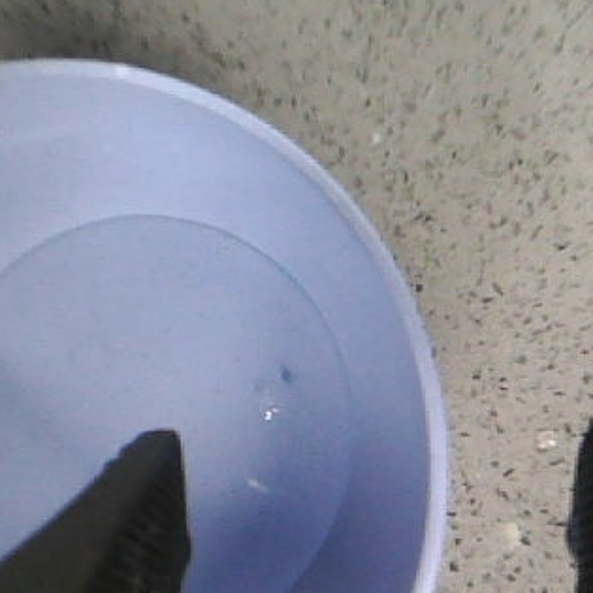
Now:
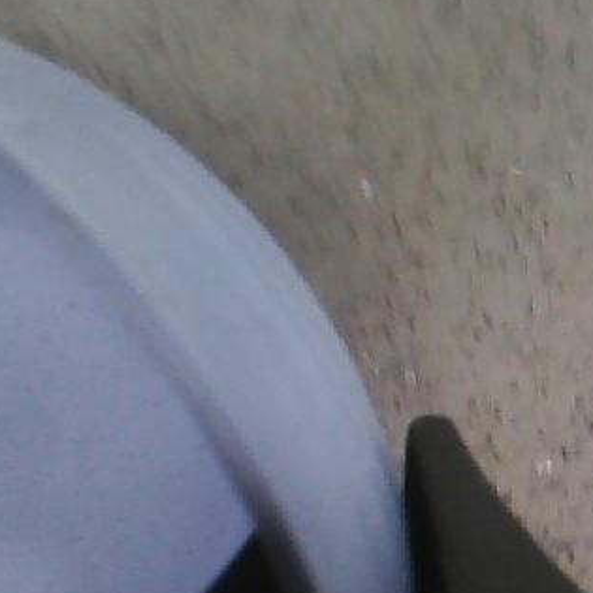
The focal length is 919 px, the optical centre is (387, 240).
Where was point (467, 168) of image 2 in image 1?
[483, 124]
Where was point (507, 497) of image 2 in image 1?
[509, 470]
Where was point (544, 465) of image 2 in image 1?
[548, 442]
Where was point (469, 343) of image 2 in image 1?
[477, 313]
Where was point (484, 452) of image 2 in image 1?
[488, 426]
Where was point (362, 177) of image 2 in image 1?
[369, 129]
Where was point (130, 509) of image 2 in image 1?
hidden
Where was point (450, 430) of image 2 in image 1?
on the gripper
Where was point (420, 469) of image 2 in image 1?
on the gripper
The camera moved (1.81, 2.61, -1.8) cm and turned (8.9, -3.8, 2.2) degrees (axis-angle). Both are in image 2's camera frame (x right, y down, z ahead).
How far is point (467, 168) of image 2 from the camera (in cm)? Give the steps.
In image 1: (483, 124)
Lens distortion: small
With the camera's turn undone = (483, 124) rotated by (-8.9, 3.8, -2.2) degrees = (542, 262)
Shift in y = 262 − 168 = 94 px
Pixels from centre = 262 − 240 = 22 px
Depth = (focal length × move down − pixels from centre × move ahead) / shift = (919 × 2.61 − 22 × (-1.8)) / 94 = (2398.59 − (-39.6)) / 94 = 2438.19 / 94 = 25.9 cm
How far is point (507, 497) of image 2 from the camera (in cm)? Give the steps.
In image 1: (509, 470)
Lens distortion: small
With the camera's turn undone = (509, 470) rotated by (-8.9, 3.8, -2.2) degrees = (592, 626)
Shift in y = 626 − 497 = 129 px
Pixels from centre = 626 − 240 = 386 px
Depth = (focal length × move down − pixels from centre × move ahead) / shift = (919 × 2.61 − 386 × (-1.8)) / 129 = (2398.59 − (-694.8)) / 129 = 3093.39 / 129 = 24.0 cm
